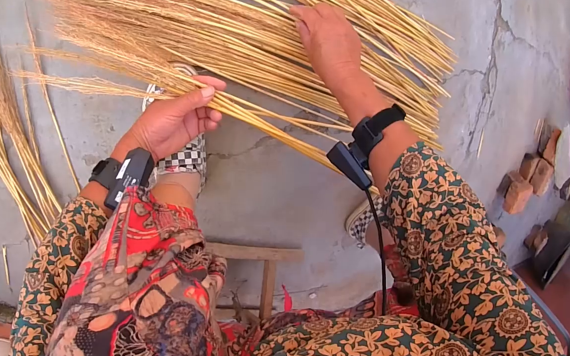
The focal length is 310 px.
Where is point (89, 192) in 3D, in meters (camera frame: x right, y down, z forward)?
(-0.211, 0.020, 0.285)

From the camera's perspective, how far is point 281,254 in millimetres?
659

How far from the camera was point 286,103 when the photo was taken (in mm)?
498

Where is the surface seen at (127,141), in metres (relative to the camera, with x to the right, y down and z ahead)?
(-0.190, -0.044, 0.336)

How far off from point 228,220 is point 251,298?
0.280m

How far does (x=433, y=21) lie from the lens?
505mm

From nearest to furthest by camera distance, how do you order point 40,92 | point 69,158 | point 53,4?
1. point 53,4
2. point 40,92
3. point 69,158

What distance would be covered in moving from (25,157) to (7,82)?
0.472 ft

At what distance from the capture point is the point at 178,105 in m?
0.348

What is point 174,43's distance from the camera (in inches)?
15.04

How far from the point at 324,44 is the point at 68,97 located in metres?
0.397

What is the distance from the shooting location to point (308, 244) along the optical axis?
2.235 ft

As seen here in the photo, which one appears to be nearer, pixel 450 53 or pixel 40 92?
pixel 40 92

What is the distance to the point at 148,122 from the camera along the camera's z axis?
34.2cm

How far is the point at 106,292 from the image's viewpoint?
165 millimetres

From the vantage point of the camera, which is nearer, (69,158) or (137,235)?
(137,235)

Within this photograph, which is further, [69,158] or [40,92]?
[69,158]

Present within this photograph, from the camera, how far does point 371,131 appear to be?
35.0 centimetres

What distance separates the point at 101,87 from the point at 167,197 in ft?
0.528

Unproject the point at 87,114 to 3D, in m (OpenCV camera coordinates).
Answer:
(-0.315, -0.100, 0.412)

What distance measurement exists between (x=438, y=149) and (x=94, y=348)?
0.720m

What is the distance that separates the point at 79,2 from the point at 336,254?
2.397ft

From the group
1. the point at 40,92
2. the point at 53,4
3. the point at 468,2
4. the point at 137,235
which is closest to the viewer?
the point at 137,235
